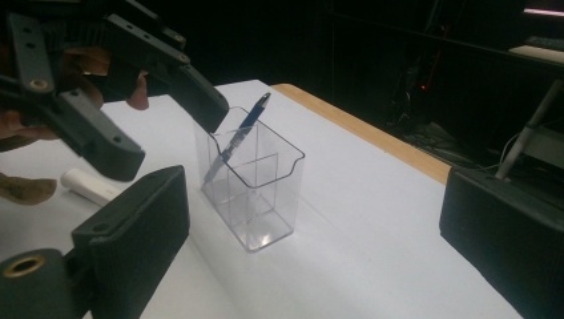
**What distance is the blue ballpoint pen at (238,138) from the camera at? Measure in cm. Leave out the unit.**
31.7

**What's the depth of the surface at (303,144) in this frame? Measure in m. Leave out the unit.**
0.490

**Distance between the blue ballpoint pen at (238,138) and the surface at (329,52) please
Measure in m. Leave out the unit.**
1.457

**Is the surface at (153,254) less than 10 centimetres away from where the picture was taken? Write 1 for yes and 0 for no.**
1

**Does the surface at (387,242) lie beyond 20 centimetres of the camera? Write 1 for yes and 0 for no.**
1

